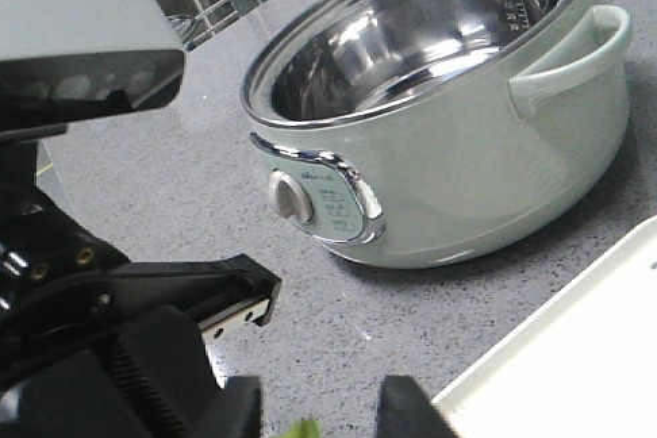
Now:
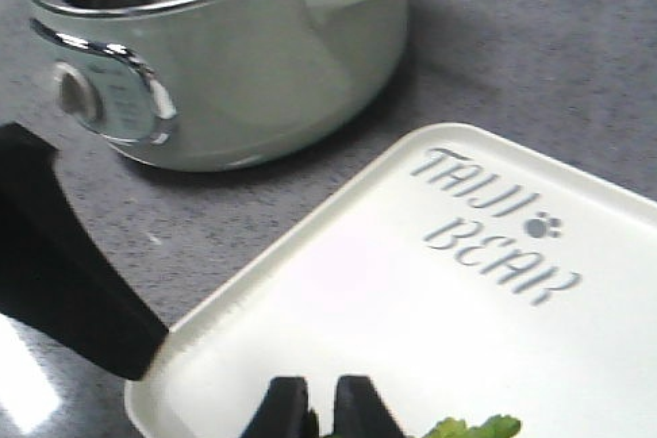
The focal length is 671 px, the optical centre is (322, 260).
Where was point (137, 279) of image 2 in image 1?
[351, 380]
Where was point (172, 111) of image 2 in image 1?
[379, 211]
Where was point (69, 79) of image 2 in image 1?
[284, 185]
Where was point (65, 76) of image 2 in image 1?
[280, 183]
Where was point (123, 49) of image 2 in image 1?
[332, 155]
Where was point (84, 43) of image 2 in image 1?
[296, 152]
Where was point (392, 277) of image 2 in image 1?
[634, 389]
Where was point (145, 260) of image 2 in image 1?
[358, 360]
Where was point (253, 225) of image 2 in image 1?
[467, 324]
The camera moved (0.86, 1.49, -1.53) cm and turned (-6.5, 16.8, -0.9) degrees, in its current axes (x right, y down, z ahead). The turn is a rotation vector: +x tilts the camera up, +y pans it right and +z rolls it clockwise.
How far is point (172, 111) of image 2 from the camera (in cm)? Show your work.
Same point in image 1: (379, 211)
Lens distortion: small
With the camera's turn undone = (379, 211) rotated by (6.5, -16.8, 0.9) degrees = (181, 131)
Parallax in y = 131 - 111 = 20 px
Pixels from centre = 131 - 260 = -129 px
Depth = (focal length * move down - pixels from centre * move ahead) / parallax = (671 * 1.49 - (-129) * (-1.53)) / 20 = (999.79 - 197.37) / 20 = 802.42 / 20 = 40.1 cm
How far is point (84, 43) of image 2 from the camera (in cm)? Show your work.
Same point in image 1: (296, 152)
Lens distortion: small
With the camera's turn undone = (296, 152) rotated by (6.5, -16.8, 0.9) degrees = (90, 61)
Parallax in y = 61 - 43 = 18 px
Pixels from centre = 61 - 260 = -199 px
Depth = (focal length * move down - pixels from centre * move ahead) / parallax = (671 * 1.49 - (-199) * (-1.53)) / 18 = (999.79 - 304.47) / 18 = 695.32 / 18 = 38.6 cm
